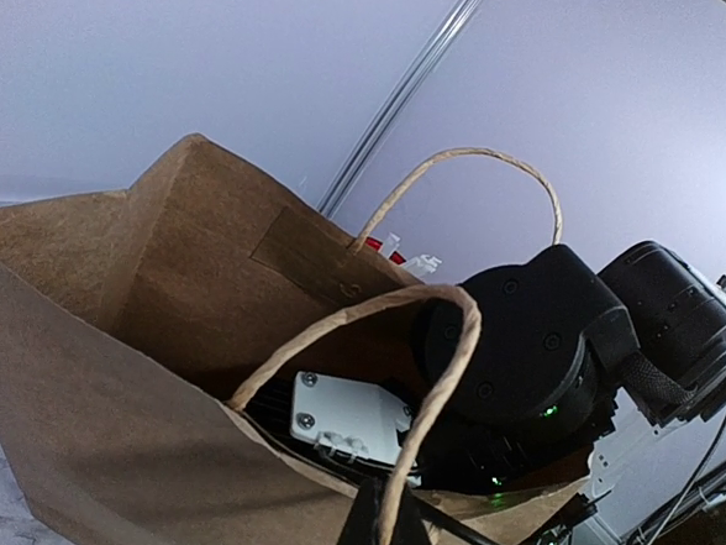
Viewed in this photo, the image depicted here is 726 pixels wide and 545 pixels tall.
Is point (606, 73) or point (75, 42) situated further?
point (606, 73)

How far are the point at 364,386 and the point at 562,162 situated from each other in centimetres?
66.3

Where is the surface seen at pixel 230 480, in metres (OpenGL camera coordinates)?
(-0.043, -0.066, -0.118)

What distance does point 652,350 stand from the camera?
0.502 feet

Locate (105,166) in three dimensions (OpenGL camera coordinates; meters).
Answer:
(-0.407, 0.167, -0.559)

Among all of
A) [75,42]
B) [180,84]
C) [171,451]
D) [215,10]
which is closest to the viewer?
[171,451]

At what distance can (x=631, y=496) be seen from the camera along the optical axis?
595 mm

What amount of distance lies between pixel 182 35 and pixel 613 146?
731 millimetres

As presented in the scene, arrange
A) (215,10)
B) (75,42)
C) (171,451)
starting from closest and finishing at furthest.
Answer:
(171,451), (75,42), (215,10)

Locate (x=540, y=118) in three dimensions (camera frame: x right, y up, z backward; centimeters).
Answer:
(33.7, 29.8, -71.3)

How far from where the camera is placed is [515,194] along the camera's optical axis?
29.58 inches

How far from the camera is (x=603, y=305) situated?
116 millimetres

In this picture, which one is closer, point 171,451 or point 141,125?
point 171,451

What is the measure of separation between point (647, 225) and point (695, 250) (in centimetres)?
9.8

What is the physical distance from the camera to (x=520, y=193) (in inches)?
29.35

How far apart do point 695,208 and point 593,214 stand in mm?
192

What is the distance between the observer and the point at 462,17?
2.581 feet

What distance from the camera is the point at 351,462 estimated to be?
17.1cm

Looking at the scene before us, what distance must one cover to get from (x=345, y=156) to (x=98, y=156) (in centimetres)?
54.6

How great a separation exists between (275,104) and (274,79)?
0.170ft

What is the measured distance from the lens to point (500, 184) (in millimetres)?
768

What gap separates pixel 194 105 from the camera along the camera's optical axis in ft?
1.97

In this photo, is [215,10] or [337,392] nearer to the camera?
[337,392]
